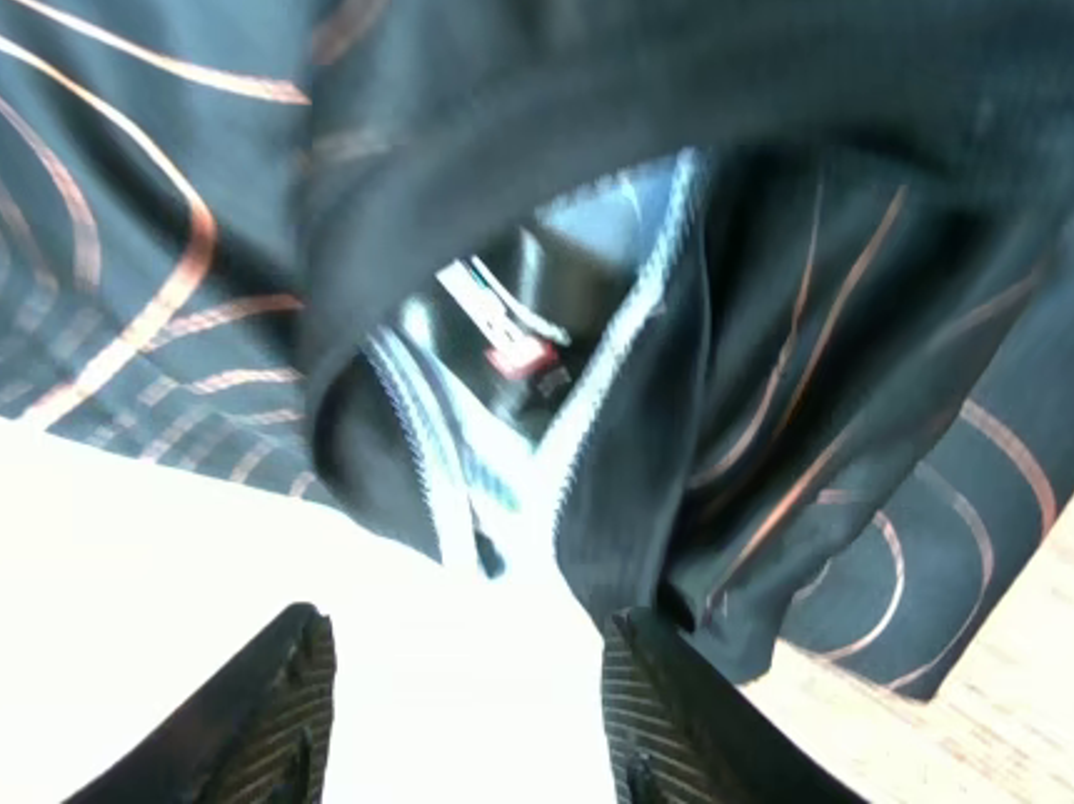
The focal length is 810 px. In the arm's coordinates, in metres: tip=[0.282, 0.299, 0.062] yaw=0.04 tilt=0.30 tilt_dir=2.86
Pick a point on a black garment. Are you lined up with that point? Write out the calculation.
Black garment: pixel (975, 293)
Where the gripper would land: (565, 418)
Gap right in the image ≈ 0.069 m
Gap up in the image ≈ 0.027 m
Image right, in the arm's axes = (cos(yaw), sin(yaw)) = (cos(0.04), sin(0.04)) = (0.999, 0.040)
Image up, in the arm's axes = (-sin(yaw), cos(yaw)) = (-0.040, 0.999)
Move = gap right · image right + gap up · image up = 0.069 · (0.999, 0.040) + 0.027 · (-0.040, 0.999) = (0.068, 0.030) m
Target = tip + move = (0.282, 0.299) + (0.068, 0.030) = (0.350, 0.329) m
Distance to move = √(0.068² + 0.030²) = 0.074 m
Lined up (within 0.02 m)? 0.074 ≥ 0.02, so no
